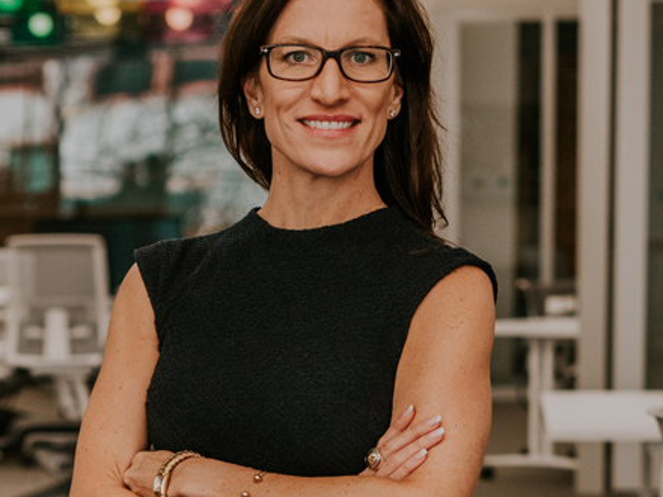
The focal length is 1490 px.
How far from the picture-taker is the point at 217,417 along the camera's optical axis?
1.53 m

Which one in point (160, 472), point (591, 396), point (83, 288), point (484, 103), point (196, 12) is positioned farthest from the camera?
point (484, 103)

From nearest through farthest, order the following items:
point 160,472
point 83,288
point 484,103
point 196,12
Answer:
point 160,472 < point 83,288 < point 196,12 < point 484,103

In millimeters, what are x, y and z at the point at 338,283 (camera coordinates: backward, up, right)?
(-1542, -37, 7)

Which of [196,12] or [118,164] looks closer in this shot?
[196,12]

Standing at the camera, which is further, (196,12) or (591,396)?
(196,12)

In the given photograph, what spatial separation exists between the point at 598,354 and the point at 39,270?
2896 millimetres

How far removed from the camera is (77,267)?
7.52 m

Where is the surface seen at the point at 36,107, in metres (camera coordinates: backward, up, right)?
(-12.72, 1.20, -2.50)

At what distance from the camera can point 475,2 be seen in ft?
37.9

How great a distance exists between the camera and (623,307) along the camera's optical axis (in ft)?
25.1

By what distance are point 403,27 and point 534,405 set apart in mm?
6844

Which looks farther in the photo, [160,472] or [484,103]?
[484,103]

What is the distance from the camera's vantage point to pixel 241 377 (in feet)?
4.97

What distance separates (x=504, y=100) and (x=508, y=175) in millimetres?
576

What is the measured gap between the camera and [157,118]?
12659mm

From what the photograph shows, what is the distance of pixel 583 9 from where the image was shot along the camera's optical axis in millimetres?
7696

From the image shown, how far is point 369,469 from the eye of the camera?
1.50 m

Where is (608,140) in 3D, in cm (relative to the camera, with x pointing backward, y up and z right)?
(-772, 55, 142)

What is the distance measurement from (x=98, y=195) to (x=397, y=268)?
37.3 ft

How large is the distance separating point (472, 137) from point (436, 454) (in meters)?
10.2

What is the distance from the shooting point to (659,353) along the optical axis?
7728 mm

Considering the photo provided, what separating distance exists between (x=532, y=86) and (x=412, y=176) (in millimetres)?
10067
